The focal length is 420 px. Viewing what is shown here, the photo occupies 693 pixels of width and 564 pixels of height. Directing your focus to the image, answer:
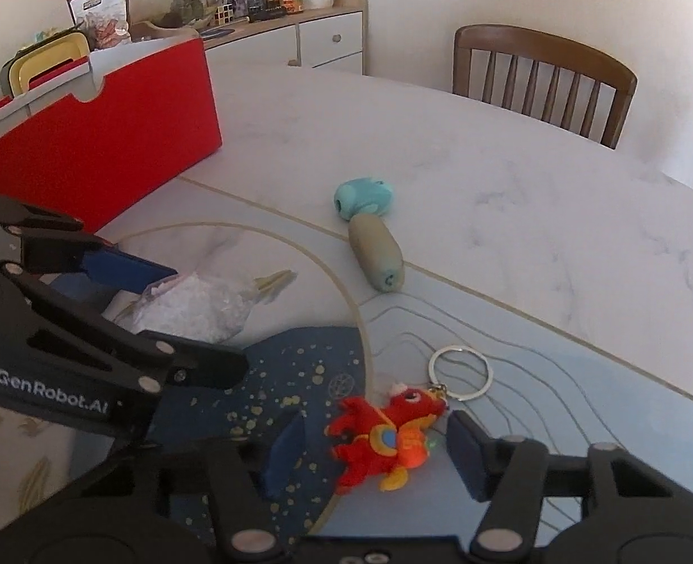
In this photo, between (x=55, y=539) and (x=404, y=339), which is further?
(x=404, y=339)

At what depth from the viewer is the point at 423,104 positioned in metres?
0.433

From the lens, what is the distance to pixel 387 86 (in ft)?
1.581

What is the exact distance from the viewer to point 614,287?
220 millimetres

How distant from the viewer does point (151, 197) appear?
319 mm

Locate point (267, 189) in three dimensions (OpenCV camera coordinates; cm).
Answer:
(-6.0, -7.1, 31.0)

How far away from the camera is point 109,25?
0.633 metres

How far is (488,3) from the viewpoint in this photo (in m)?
0.880

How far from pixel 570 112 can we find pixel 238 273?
98.6 centimetres

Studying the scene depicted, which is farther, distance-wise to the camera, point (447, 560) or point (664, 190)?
point (664, 190)

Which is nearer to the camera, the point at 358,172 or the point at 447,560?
the point at 447,560

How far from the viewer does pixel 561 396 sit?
17.0 centimetres

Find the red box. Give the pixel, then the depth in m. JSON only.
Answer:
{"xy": [105, 148], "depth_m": 0.270}

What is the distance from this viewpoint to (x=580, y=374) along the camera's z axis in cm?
17.7

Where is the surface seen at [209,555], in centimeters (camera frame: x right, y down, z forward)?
(-2.1, 3.9, 4.9)

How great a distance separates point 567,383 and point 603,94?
94.5cm

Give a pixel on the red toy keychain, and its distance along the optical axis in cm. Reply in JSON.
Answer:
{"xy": [387, 433], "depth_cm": 14.6}

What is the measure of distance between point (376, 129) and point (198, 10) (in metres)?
0.856

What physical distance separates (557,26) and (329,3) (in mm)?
635
